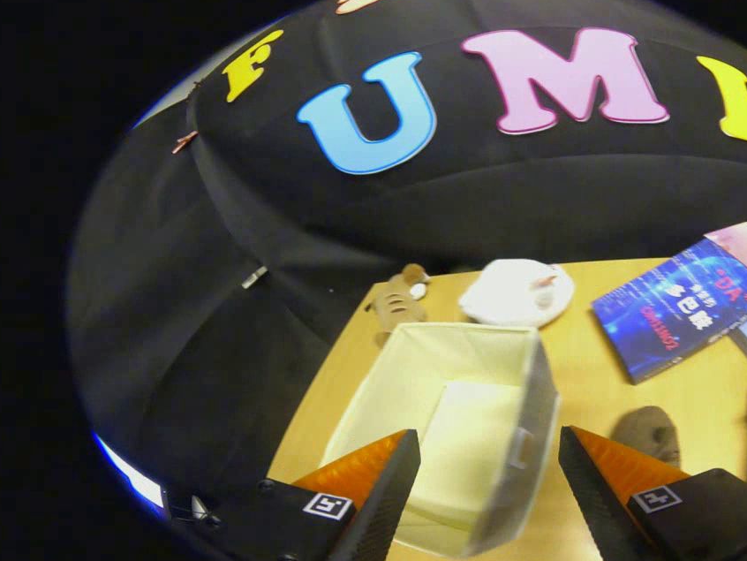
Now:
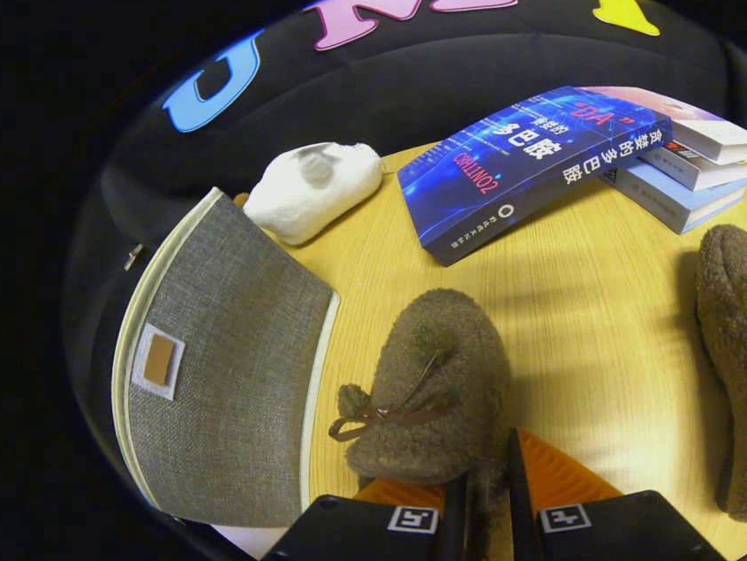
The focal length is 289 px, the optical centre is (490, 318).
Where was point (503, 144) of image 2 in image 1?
[675, 307]
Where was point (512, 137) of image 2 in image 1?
[680, 301]
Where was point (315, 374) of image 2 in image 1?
[550, 445]
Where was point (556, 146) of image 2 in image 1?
[709, 319]
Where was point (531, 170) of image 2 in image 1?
[695, 338]
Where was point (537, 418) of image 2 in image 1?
[684, 467]
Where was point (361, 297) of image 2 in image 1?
[578, 397]
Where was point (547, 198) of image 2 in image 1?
[697, 350]
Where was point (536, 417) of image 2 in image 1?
[683, 467]
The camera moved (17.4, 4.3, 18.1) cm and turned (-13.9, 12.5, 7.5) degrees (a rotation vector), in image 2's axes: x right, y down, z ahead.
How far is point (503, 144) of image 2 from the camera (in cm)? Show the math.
Same point in image 1: (675, 307)
Lens distortion: too large to triangulate
Depth by eye ≈ 23.1 cm
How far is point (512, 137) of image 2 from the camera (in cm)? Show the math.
Same point in image 1: (680, 301)
Lens distortion: too large to triangulate
Depth by eye ≈ 23.1 cm
